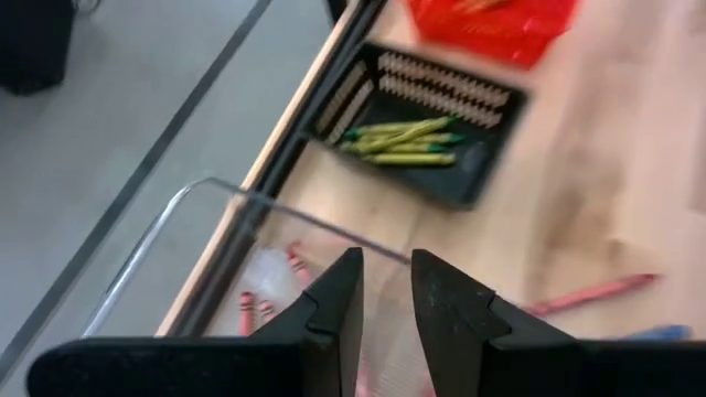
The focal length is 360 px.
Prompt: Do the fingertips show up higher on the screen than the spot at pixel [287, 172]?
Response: No.

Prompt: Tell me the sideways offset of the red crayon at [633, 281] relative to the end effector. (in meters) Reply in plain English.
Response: The side-to-side move that centers the gripper on the red crayon at [633, 281] is 0.19 m to the right.

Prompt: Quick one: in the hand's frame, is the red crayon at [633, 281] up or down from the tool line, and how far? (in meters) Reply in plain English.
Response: The TCP, moving up or down in the tool frame to center on the red crayon at [633, 281], needs to go 0.09 m down.

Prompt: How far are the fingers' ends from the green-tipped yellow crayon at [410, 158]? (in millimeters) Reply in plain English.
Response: The green-tipped yellow crayon at [410, 158] lies roughly 218 mm from the fingertips.

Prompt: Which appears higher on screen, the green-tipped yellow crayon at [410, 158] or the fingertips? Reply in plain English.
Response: The green-tipped yellow crayon at [410, 158] is higher in the image.

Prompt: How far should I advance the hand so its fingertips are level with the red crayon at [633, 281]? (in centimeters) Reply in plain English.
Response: The forward offset of the red crayon at [633, 281] from the gripper's fingertips along the gripper's axis is 12 cm.

